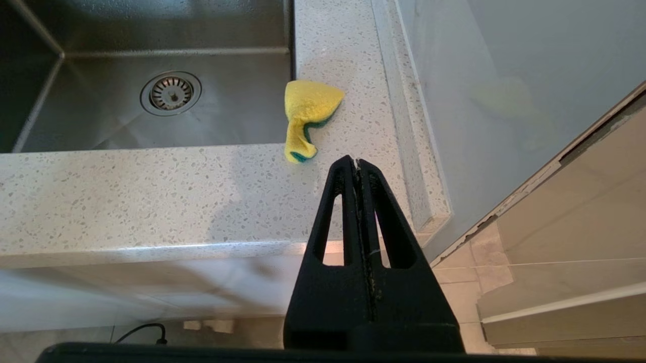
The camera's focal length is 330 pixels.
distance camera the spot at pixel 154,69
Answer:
64.1cm, roughly.
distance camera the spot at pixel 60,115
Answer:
58.5cm, roughly.
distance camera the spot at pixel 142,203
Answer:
31.0cm, roughly.
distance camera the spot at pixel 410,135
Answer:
32.9cm, roughly.
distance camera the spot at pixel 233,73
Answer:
63.3cm, roughly.
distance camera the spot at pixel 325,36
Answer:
43.2cm, roughly.
